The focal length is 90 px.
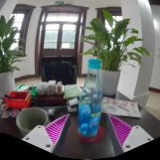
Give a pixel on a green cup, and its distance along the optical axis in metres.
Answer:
(32, 119), 0.220 metres

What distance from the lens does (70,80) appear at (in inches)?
35.57

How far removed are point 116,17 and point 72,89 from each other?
3526mm

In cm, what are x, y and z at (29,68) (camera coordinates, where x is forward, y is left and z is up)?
(306.7, 207.2, 48.3)

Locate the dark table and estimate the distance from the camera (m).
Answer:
[76,147], 0.194 m

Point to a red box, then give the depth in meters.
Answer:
[18, 97], 0.377 meters

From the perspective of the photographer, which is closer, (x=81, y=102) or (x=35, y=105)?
(x=81, y=102)

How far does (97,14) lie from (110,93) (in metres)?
3.479

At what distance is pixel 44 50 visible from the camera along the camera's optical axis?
129.24 inches

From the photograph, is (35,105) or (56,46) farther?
(56,46)

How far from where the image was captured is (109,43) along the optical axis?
482 mm

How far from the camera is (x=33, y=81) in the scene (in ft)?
8.921

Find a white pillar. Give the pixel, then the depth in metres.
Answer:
(146,47), 0.871 metres

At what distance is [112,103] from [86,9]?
3.659 meters

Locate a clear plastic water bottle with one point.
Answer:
(90, 101)

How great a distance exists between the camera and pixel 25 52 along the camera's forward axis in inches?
108.48

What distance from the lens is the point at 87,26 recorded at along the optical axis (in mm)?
2888

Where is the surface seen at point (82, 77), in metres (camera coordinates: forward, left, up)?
(3.507, -0.118, 0.121)

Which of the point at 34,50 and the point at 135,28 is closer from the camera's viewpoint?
the point at 135,28

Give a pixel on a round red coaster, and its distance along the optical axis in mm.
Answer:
(99, 134), 237 mm

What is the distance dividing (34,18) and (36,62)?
188.3 cm

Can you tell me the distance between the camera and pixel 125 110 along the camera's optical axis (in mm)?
357

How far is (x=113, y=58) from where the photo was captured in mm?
463
